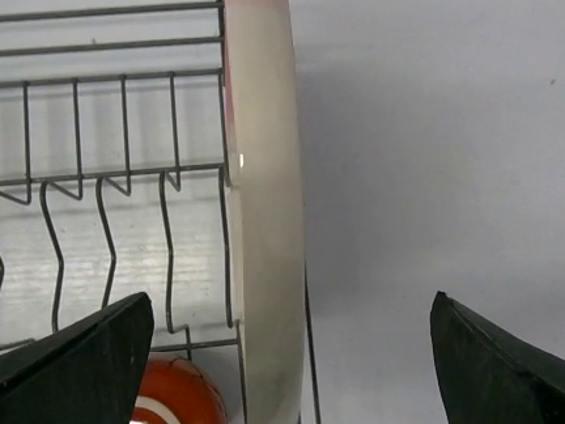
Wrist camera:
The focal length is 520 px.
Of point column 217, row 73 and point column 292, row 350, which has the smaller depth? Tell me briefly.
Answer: Point column 292, row 350 is closer.
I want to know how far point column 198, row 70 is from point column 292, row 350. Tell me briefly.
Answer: I'd say 26.3 centimeters.
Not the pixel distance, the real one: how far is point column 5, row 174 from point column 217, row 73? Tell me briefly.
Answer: Straight line: 15.4 centimeters.
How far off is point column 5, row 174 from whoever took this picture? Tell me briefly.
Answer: It's about 34.6 centimeters away.
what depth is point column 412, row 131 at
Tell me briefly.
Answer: 35.2 centimeters or so.
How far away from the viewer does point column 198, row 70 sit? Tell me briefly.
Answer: Somewhere near 35.4 centimeters.
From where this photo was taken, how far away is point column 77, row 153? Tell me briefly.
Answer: Looks like 34.7 centimeters.
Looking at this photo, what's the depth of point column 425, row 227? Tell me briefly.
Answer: About 34.2 centimeters.
